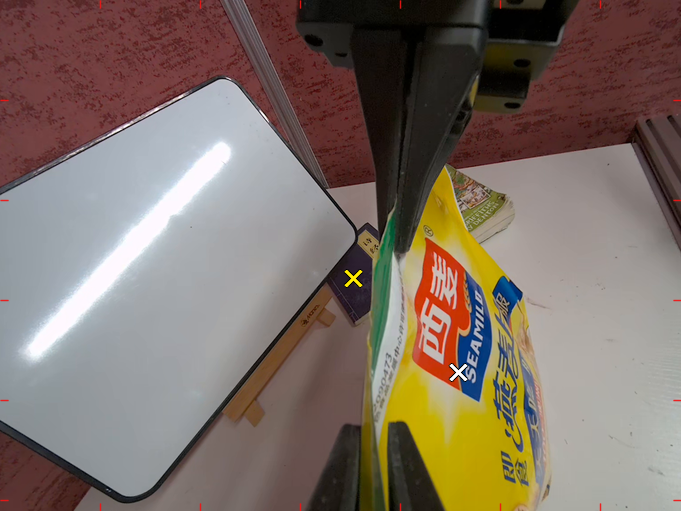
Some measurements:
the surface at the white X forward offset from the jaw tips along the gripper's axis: 2 inches
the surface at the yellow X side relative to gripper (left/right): Left
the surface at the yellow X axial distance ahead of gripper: 15 inches
